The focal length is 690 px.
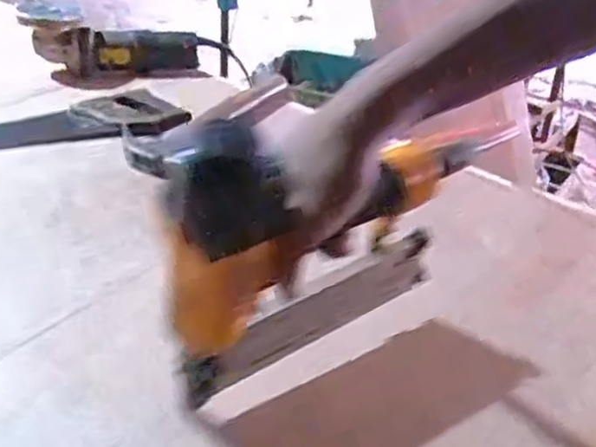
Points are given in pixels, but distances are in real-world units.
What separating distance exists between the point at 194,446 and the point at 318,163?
2.075 feet

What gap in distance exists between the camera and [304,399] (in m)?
0.533

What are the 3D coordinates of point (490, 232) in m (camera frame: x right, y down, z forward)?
(0.211, 0.010, 0.761)

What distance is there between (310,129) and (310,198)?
65.1 cm

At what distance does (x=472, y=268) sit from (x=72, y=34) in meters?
0.679

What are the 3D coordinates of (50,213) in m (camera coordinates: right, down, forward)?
(-0.263, -0.011, 0.731)

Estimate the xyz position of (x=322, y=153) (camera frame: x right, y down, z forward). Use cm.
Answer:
(3.7, -10.6, 105.2)

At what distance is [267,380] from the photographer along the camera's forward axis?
1.708ft

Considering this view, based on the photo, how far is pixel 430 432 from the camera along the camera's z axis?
511mm

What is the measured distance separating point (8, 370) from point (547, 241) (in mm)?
546

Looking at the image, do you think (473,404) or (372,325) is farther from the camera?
(372,325)

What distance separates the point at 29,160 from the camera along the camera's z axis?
81.2 cm

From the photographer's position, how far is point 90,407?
49.8 cm

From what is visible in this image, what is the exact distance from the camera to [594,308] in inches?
25.54

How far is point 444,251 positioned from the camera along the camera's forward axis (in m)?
0.718

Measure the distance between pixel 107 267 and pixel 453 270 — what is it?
33.8 centimetres

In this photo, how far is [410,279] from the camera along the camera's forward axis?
0.582 m

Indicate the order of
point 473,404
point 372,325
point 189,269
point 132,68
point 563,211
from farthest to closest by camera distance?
point 132,68
point 563,211
point 372,325
point 473,404
point 189,269

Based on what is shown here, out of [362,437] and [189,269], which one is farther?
[362,437]

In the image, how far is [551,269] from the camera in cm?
70.8

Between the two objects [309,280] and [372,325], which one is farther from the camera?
[372,325]

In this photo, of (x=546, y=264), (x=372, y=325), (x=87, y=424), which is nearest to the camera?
(x=87, y=424)

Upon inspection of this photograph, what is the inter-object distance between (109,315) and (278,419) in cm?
17.3
